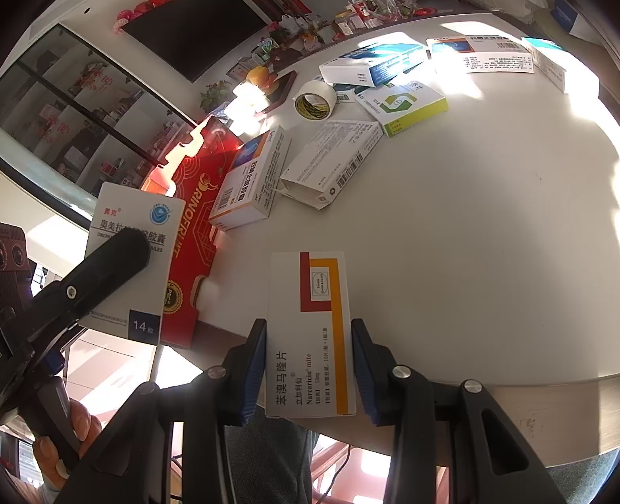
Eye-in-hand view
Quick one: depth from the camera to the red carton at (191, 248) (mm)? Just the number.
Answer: 248
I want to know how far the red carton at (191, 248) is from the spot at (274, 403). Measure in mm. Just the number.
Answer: 208
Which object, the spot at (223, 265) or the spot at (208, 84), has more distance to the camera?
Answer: spot at (208, 84)
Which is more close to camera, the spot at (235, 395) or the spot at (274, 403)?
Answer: spot at (235, 395)
